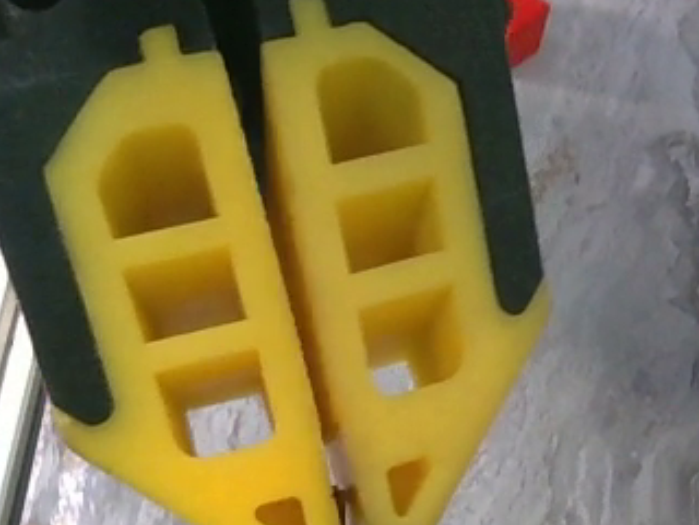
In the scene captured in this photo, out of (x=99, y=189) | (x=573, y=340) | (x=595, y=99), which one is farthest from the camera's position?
(x=595, y=99)

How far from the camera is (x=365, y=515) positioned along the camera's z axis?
0.090 m

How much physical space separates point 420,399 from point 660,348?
0.920 ft

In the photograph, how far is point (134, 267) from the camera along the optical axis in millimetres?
85

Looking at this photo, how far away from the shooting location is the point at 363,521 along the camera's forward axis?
0.298 feet

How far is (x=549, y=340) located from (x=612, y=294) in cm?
3.7

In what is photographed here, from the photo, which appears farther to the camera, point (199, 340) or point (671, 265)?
point (671, 265)

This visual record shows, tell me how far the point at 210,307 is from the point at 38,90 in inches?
1.11

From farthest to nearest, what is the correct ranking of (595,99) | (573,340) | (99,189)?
(595,99) > (573,340) > (99,189)

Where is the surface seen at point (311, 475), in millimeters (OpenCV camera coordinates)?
(-4, 22, 89)

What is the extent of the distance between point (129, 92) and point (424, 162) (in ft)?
0.100

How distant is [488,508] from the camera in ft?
1.006

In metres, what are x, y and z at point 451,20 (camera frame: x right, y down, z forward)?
(0.011, -0.025, 0.091)

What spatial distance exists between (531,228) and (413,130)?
0.055 feet

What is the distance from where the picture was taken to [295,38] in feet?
0.287

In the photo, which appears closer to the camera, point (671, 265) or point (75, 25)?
point (75, 25)

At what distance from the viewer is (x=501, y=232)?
92 millimetres

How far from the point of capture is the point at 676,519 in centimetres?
30.5

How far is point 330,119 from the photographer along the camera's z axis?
0.093 meters

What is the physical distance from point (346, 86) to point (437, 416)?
0.037 meters

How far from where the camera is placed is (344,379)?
90mm

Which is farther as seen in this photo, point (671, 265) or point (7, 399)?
point (671, 265)

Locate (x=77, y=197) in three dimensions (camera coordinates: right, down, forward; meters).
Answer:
(-0.027, -0.006, 0.084)
